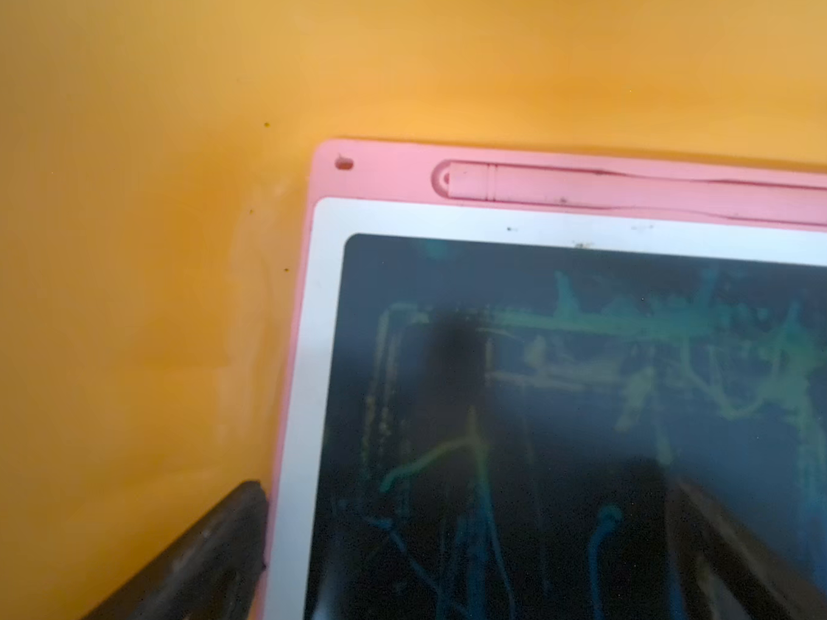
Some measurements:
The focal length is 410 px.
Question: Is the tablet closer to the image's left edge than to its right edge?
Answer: no

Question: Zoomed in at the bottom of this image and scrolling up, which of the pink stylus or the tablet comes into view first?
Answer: the tablet

